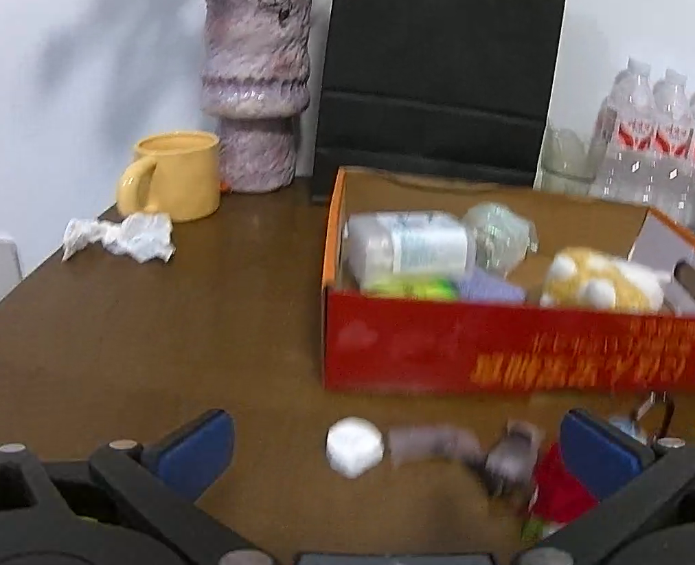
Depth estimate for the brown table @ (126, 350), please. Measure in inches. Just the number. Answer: 13.0
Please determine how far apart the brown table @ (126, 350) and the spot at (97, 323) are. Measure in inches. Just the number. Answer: 1.8
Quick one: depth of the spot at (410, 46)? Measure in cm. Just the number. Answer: 51.3
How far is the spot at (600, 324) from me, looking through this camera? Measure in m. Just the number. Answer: 0.274
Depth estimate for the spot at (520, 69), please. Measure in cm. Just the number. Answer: 50.7
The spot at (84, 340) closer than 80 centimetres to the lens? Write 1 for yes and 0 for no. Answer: 1
